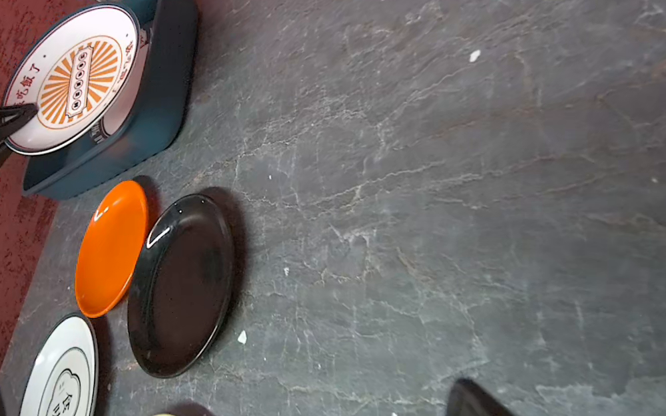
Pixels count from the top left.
Q: Let me know the depth of the spot at pixel column 311, row 132. [mm] Format: JSON
A: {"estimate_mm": 363}
Q: How far does the spot at pixel column 310, row 266 lie from the point of view of this shot (mm)? Format: JSON
A: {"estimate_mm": 327}
Q: Give the 3D distance separating the spot at pixel column 196, row 132 and the spot at pixel column 310, row 266. [mm] Format: JSON
A: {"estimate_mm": 227}
Q: quick q: the spot at pixel column 450, row 380 under 600 mm from the cam? Format: JSON
A: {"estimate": true}
Q: When you look at this picture and think about how far things are from the camera, which would you say is nearer, the spot at pixel column 108, row 253 or the spot at pixel column 156, row 263? Format: JSON
A: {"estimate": "spot at pixel column 156, row 263"}
